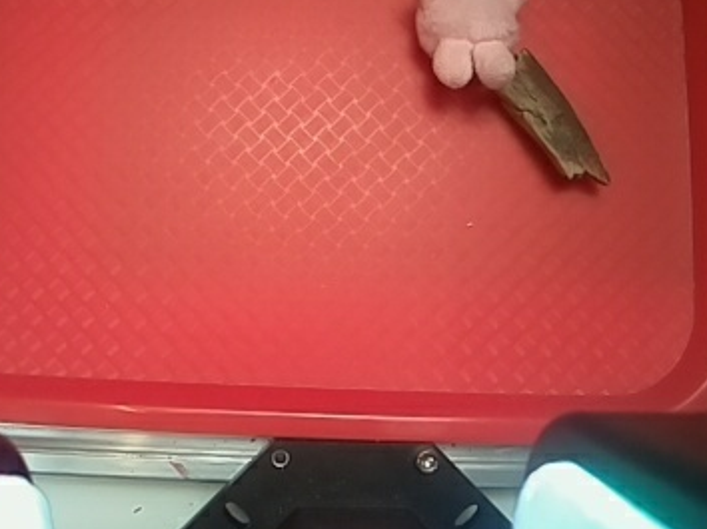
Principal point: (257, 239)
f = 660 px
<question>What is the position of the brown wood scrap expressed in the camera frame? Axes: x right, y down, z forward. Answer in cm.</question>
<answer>(12.4, -5.0, 27.1)</answer>
